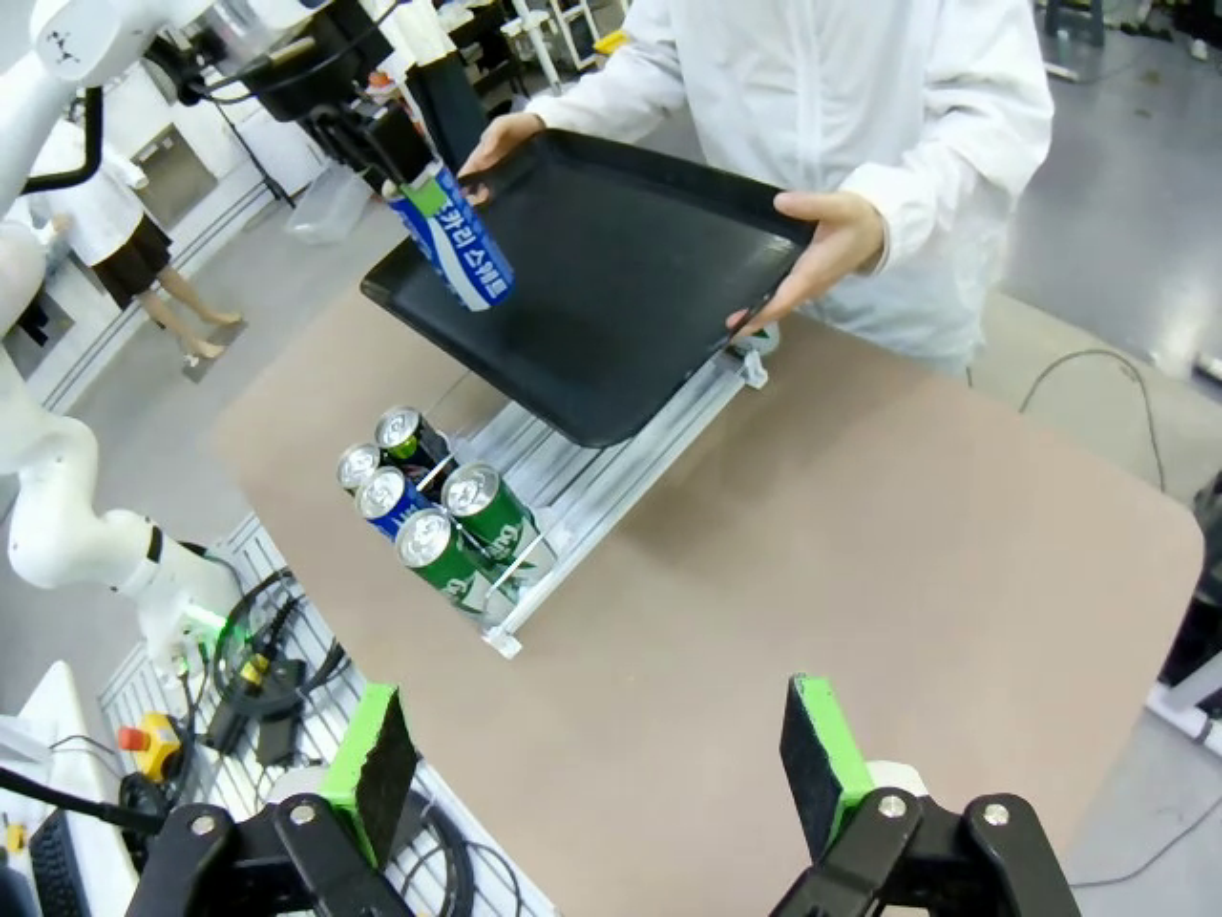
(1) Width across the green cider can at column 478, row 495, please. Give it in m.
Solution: 0.049
